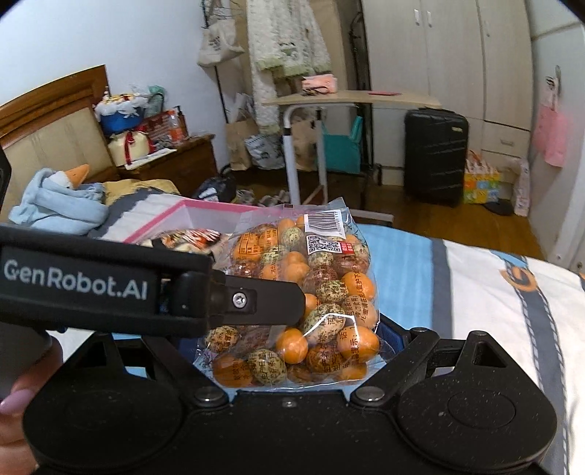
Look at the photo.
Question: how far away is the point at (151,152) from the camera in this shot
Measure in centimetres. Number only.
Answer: 108.1

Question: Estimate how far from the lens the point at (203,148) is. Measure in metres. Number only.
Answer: 1.199

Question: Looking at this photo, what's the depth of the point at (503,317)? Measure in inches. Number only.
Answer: 11.4

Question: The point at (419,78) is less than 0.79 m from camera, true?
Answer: No

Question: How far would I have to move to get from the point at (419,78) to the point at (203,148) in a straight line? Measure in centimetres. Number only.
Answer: 124.2

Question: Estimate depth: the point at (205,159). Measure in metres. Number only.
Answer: 1.228

